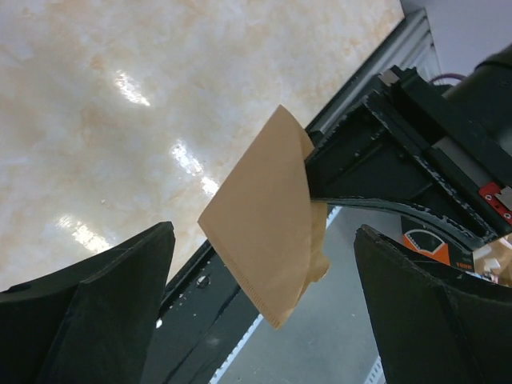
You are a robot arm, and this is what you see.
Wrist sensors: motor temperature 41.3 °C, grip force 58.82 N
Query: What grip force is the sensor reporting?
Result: 58.82 N
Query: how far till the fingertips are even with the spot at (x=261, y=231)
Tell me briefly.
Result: About 3 cm.
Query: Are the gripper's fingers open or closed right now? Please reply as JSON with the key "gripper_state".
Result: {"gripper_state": "open"}
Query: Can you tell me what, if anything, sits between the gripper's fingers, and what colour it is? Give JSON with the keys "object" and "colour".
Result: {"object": "cardboard-like piece", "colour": "brown"}
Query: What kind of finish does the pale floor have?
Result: Glossy and marbled
